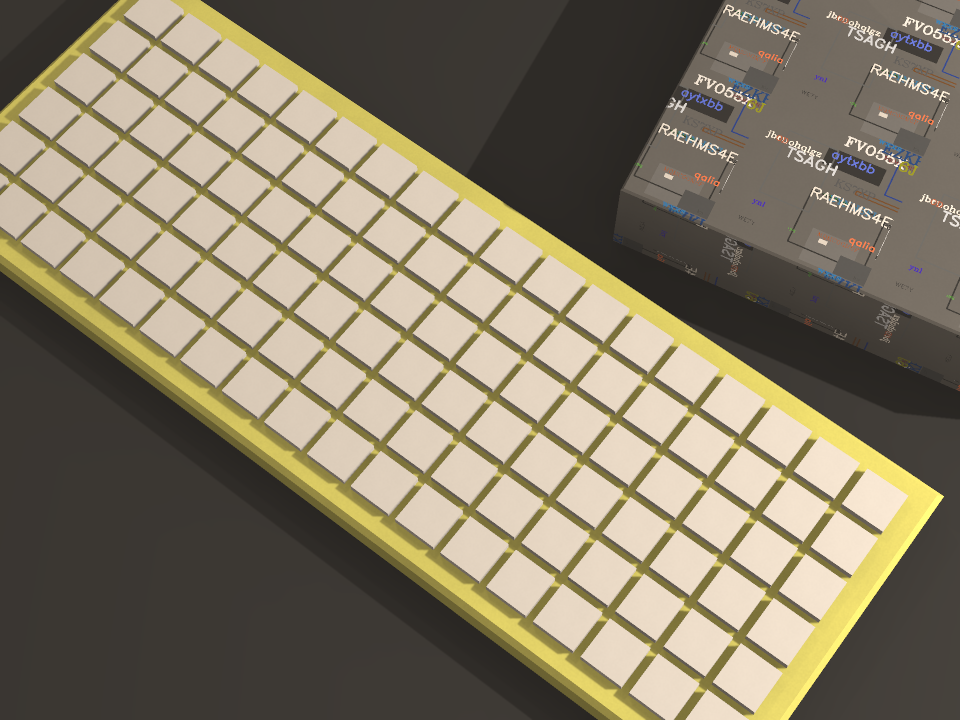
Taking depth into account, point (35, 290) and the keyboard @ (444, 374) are 15 cm apart.
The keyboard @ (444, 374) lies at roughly 59 cm from the camera.
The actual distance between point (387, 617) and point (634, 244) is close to 16 cm.
